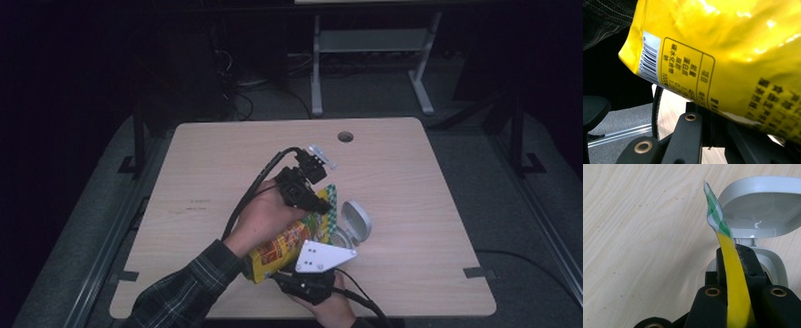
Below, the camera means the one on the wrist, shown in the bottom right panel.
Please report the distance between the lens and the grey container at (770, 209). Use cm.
The grey container at (770, 209) appears at a camera distance of 14.5 centimetres.
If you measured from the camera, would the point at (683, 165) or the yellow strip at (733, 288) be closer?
Looking at the point at (683, 165) and the yellow strip at (733, 288), what sits nearer the lens is the yellow strip at (733, 288).
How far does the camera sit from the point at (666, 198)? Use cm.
In this image, the depth of the point at (666, 198) is roughly 30.1 centimetres.
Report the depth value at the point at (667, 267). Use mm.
The point at (667, 267) is at a depth of 274 millimetres.
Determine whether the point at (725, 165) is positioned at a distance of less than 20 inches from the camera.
Yes
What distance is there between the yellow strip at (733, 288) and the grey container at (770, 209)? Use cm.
A string stretched from the yellow strip at (733, 288) to the grey container at (770, 209) would measure 9.6 centimetres.
